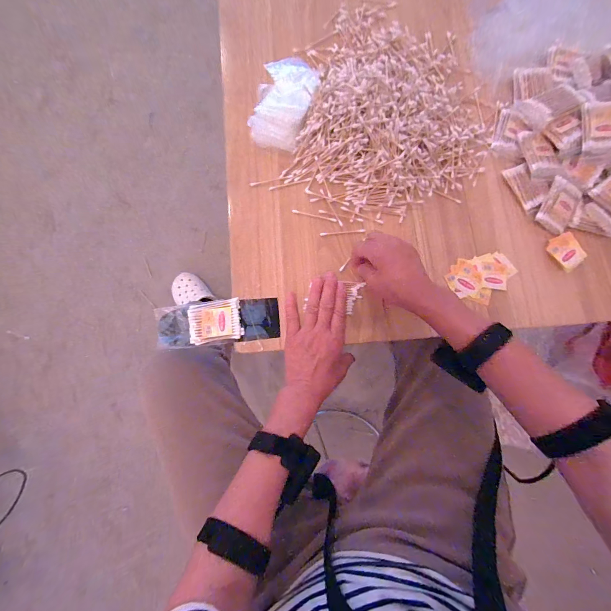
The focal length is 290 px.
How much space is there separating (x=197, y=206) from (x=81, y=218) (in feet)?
1.294

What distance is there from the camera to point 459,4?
1.787ft

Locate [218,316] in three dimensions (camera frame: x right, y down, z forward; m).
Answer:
(-0.125, 0.016, 0.419)

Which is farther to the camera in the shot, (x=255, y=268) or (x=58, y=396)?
(x=58, y=396)

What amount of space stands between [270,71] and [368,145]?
0.222 m

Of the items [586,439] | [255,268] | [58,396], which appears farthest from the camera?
[58,396]

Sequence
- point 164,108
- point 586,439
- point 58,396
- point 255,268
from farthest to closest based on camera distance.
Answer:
point 164,108 > point 58,396 > point 255,268 > point 586,439

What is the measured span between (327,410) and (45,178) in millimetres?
1244

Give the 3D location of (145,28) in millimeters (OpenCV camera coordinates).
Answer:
(-600, -1039, 1095)

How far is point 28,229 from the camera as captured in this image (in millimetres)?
960

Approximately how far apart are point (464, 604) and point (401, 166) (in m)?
0.524

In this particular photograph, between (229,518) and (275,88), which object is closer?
(229,518)

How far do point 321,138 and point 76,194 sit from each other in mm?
986

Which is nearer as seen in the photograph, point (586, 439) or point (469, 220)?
point (586, 439)

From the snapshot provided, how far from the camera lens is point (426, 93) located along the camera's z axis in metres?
0.470

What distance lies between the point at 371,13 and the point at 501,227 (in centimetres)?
45.5

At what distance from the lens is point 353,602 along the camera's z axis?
256 mm

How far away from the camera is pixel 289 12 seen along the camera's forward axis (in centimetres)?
53.7

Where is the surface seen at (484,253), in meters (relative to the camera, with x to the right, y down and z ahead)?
(0.285, -0.083, 0.463)

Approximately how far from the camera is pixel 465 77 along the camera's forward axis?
20.32 inches

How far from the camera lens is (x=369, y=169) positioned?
0.455m

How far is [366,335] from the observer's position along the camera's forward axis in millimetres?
437

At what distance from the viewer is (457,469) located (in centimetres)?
39.5
